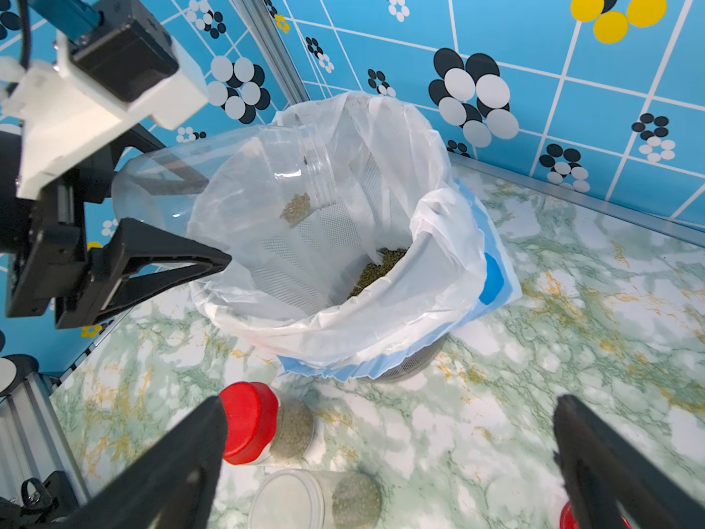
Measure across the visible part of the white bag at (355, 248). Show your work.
Physical size ≈ 21.4 cm
Edge pixels: (300, 360), (423, 115)
Size in pixels = √((423 - 300)² + (360 - 115)²) = 274 px
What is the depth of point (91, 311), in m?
0.201
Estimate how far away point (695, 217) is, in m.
0.470
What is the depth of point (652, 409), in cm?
37.2
